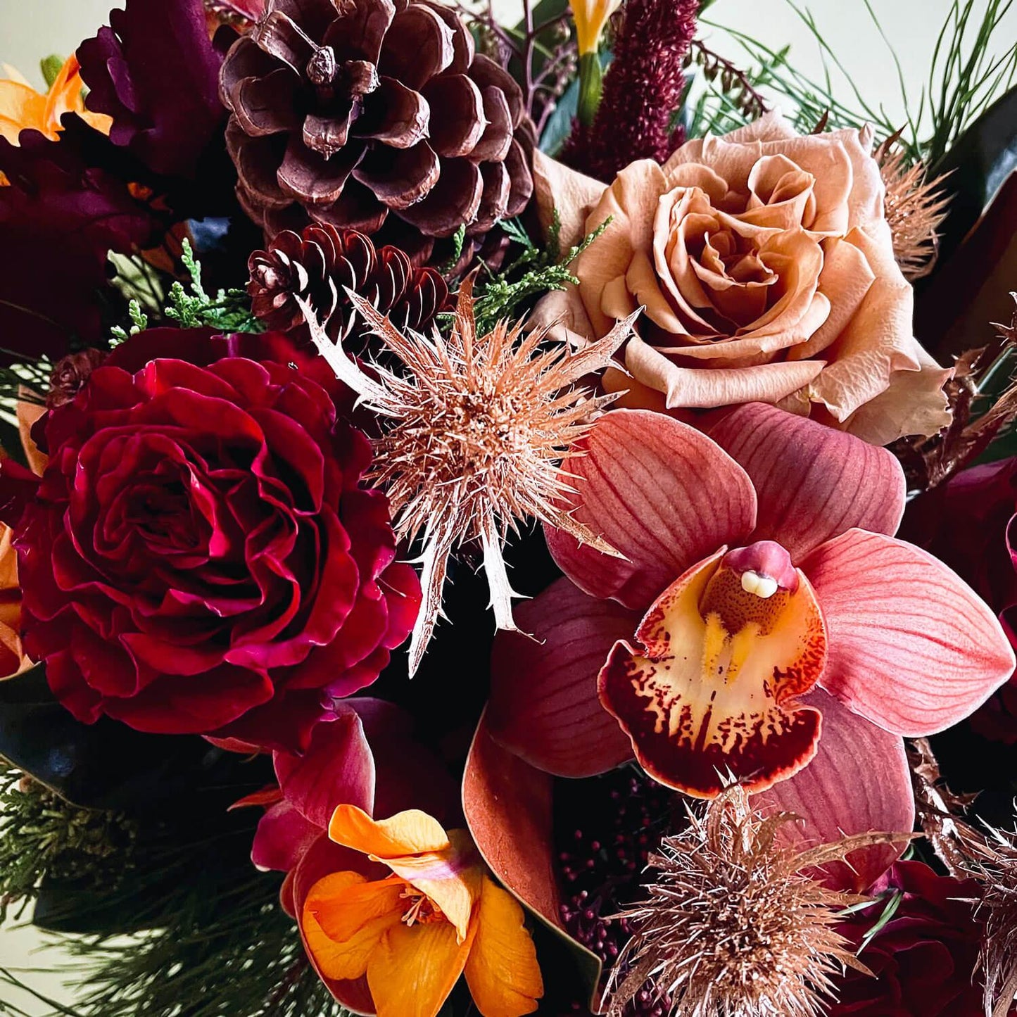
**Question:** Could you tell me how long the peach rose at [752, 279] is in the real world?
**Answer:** approximately 9.2 cm

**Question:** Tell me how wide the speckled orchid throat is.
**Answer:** approximately 3.9 cm

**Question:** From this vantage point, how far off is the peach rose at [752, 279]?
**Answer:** approximately 29.8 cm

